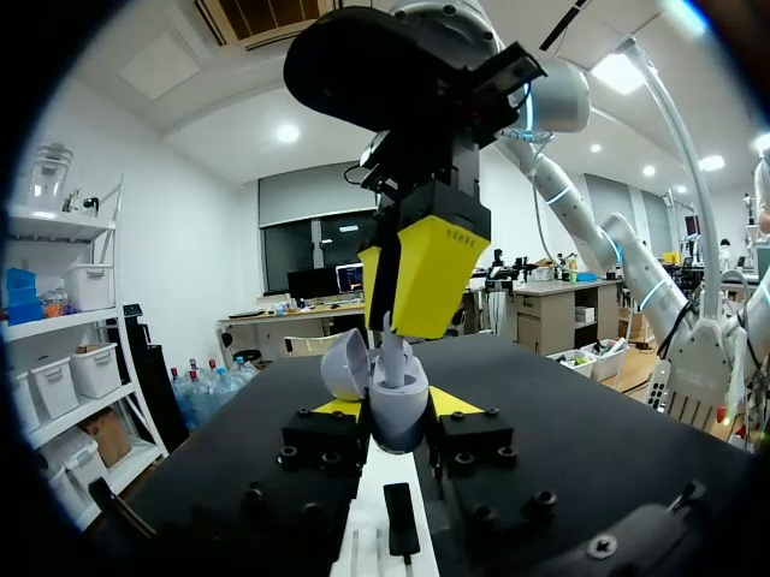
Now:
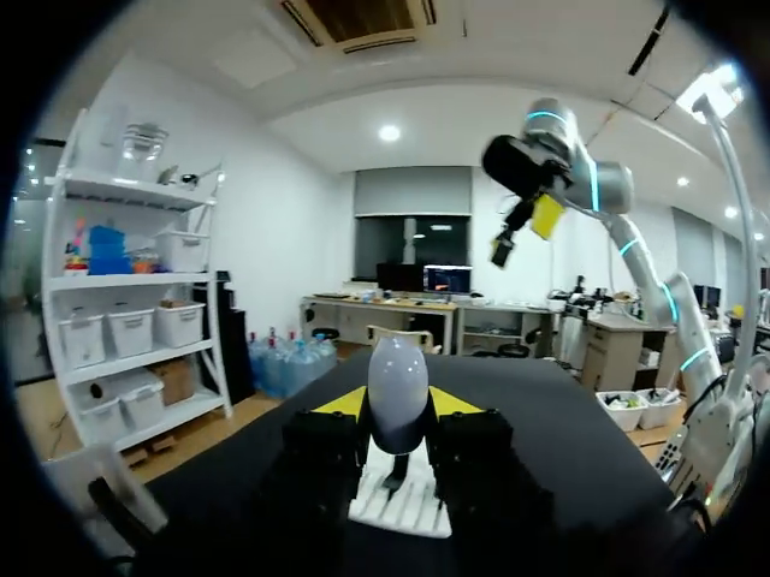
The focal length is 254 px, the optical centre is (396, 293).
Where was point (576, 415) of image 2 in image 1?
[544, 383]
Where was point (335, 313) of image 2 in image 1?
[253, 332]
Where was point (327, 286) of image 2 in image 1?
[240, 305]
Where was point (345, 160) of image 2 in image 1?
[246, 168]
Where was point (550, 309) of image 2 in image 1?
[471, 288]
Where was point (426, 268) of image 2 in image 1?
[338, 269]
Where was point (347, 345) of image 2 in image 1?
[268, 364]
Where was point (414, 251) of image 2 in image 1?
[323, 255]
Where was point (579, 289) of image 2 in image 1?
[497, 262]
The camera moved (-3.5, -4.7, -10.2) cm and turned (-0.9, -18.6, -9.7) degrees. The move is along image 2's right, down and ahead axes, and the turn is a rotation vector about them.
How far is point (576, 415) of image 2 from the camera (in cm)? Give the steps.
In image 1: (544, 383)
Lens distortion: too large to triangulate
Depth by eye ≈ 37.6 cm
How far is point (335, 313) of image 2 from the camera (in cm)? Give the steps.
In image 1: (253, 332)
Lens distortion: too large to triangulate
Depth by eye ≈ 317.4 cm
